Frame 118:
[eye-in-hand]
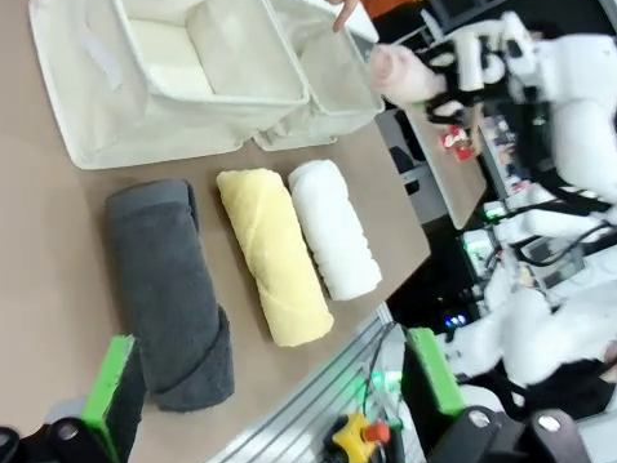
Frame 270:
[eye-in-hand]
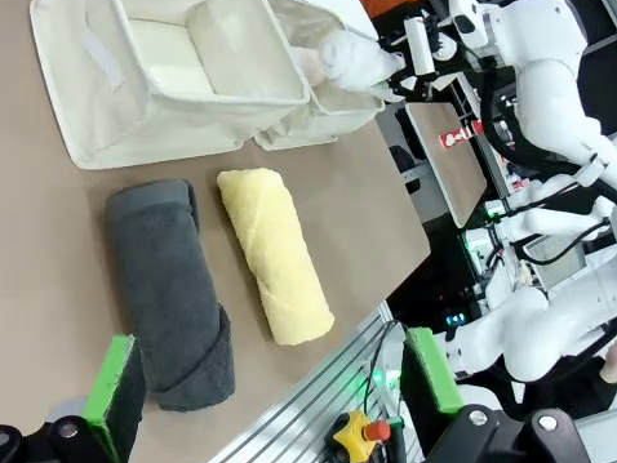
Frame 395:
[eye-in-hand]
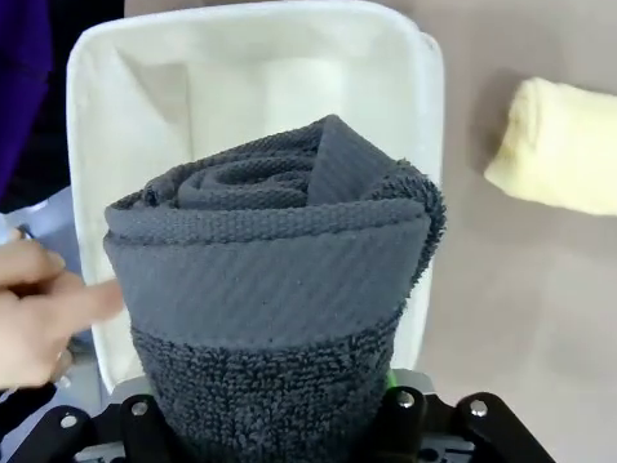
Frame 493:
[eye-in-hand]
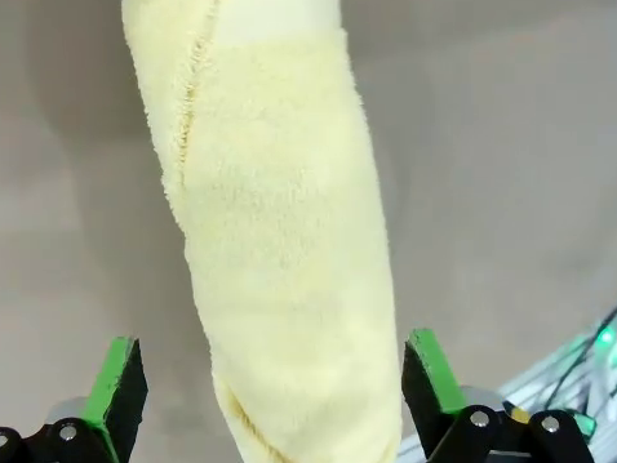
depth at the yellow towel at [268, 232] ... 14.6 centimetres
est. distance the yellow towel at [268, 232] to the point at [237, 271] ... 1.7 centimetres
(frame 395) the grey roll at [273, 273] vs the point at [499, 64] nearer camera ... The grey roll at [273, 273]
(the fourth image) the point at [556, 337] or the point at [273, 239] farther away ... The point at [556, 337]
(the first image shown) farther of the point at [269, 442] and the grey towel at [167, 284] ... The point at [269, 442]
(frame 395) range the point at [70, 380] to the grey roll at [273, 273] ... 215.7 centimetres
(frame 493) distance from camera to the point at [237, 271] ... 15.1 centimetres
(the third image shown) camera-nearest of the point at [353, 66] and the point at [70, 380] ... The point at [353, 66]
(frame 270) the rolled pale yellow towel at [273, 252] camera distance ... 53.8 centimetres
